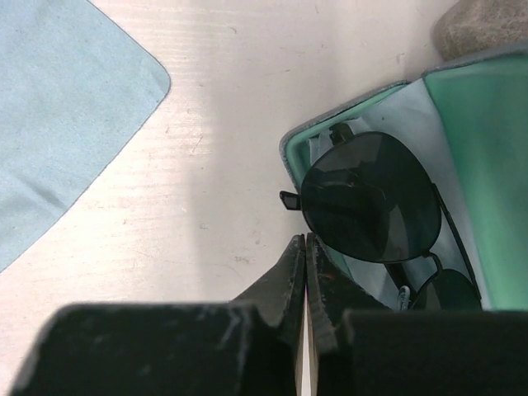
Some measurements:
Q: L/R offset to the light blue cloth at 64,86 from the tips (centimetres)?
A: Left: 9.5 cm
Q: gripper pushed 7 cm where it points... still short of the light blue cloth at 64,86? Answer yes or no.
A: No
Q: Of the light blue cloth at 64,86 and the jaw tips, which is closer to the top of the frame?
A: The light blue cloth at 64,86
